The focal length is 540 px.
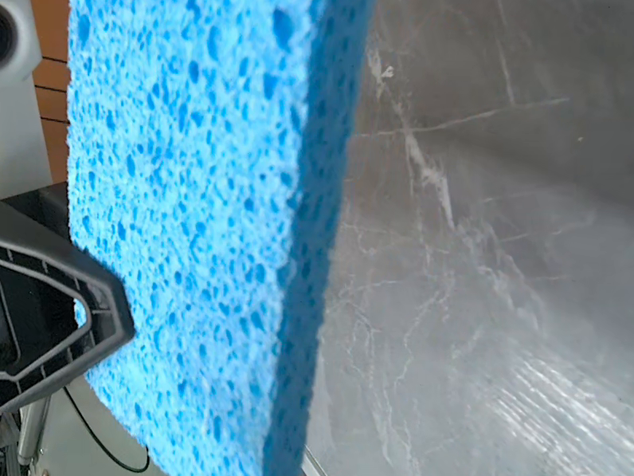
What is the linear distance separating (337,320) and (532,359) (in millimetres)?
106

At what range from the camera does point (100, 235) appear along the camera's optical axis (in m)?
0.130

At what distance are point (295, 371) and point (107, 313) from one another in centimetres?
5.4

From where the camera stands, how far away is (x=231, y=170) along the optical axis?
99 millimetres

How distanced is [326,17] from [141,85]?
46 millimetres

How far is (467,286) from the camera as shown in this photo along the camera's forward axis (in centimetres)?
26.5

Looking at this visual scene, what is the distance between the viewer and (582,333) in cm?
23.0

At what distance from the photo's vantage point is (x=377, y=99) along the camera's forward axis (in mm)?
313

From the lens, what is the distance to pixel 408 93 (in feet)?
0.974

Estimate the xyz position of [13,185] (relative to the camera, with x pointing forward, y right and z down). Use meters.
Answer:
(0.180, -0.114, -0.018)

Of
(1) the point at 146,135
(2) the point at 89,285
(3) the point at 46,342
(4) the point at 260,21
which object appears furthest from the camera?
(3) the point at 46,342

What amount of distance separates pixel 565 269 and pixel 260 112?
0.573 ft

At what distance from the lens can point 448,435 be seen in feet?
0.874

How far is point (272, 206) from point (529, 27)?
0.644 feet

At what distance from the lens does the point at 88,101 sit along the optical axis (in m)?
0.123

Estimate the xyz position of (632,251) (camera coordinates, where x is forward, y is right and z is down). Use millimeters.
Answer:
(221, 98, 4)

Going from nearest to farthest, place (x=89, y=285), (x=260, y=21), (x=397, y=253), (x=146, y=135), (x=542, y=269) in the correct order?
(x=260, y=21) < (x=146, y=135) < (x=89, y=285) < (x=542, y=269) < (x=397, y=253)

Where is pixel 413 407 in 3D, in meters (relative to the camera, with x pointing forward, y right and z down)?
(0.280, 0.040, 0.073)

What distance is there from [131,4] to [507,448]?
0.215 metres

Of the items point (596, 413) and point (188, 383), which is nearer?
point (188, 383)

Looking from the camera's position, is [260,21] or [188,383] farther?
[188,383]

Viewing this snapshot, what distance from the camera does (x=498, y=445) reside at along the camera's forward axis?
250 mm

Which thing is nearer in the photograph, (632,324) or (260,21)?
(260,21)
